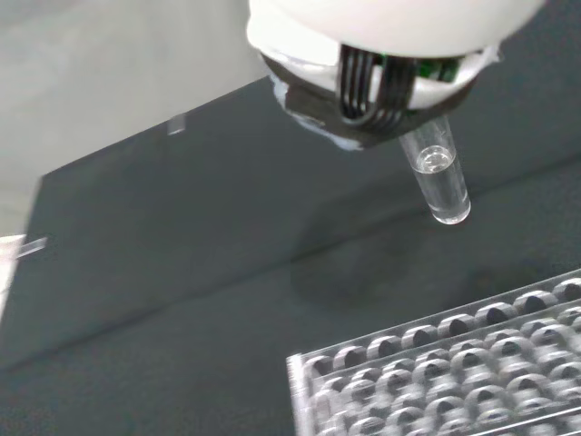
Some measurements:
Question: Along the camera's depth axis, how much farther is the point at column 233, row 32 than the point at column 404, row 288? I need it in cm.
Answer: The point at column 233, row 32 is 93.1 cm farther back.

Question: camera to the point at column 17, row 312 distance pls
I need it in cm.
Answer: It's 65.1 cm away.

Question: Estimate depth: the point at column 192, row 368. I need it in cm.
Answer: About 49.9 cm.

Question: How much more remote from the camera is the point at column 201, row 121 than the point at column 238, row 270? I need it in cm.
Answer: The gap is 20.1 cm.

